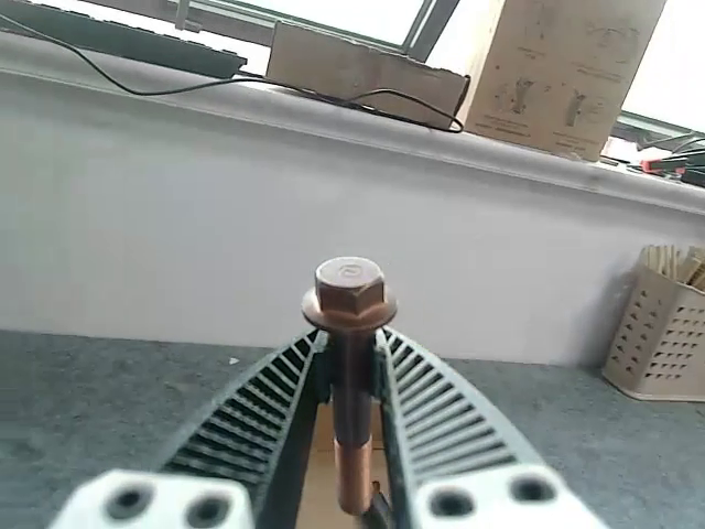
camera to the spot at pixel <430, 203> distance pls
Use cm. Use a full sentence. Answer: From the viewpoint of this photo, the spot at pixel <430, 203> is 54.3 centimeters away.
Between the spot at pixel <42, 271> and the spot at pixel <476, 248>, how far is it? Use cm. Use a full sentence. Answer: The segment joining the spot at pixel <476, 248> and the spot at pixel <42, 271> has a length of 45.0 centimeters.
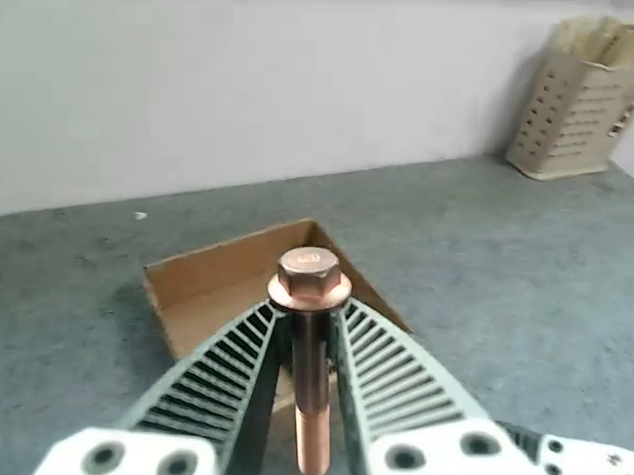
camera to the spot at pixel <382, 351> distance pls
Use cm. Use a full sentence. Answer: From the viewpoint of this photo, the spot at pixel <382, 351> is 10.2 centimeters away.
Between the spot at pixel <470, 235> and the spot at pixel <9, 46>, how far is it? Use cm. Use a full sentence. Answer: The segment joining the spot at pixel <9, 46> and the spot at pixel <470, 235> has a length of 46.8 centimeters.
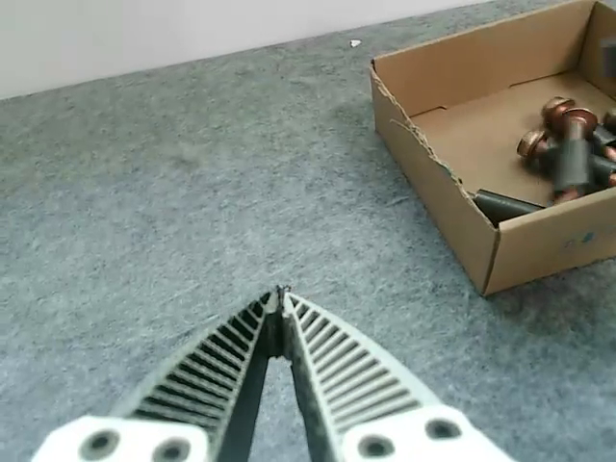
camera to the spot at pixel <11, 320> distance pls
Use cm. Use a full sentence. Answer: From the viewpoint of this photo, the spot at pixel <11, 320> is 25.5 centimeters away.
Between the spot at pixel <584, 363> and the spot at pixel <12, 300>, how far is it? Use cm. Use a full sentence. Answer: The segment joining the spot at pixel <12, 300> and the spot at pixel <584, 363> has a length of 30.8 centimeters.
